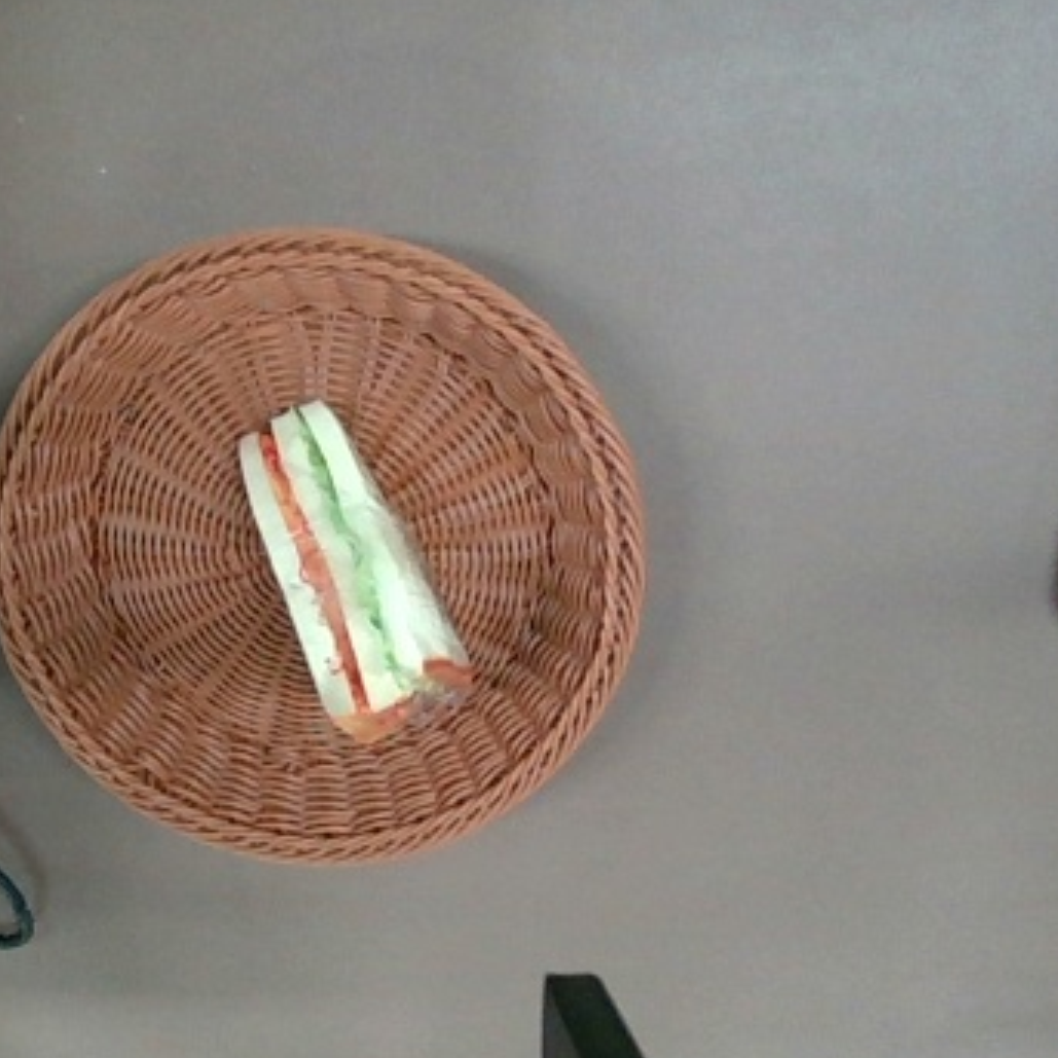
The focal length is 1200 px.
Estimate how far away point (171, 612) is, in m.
0.585
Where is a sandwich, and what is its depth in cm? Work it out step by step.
Position in the image: (353, 572)
Edges: (284, 598), (406, 537)
Size in pixels = √((406 − 284)² + (598 − 537)²) = 136 px
Physical size ≈ 5.7 cm
Depth = focal length × physical size ÷ size in pixels = 1200 × 5.7 ÷ 136 = 50.3 cm
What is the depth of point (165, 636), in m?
0.589
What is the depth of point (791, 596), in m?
0.574
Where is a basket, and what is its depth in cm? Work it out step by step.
Position in the image: (97, 630)
Edges: (314, 232), (314, 862)
Size in pixels = 862 − 232 = 630 px
Physical size ≈ 28.6 cm
Depth = focal length × physical size ÷ size in pixels = 1200 × 28.6 ÷ 630 = 54.5 cm
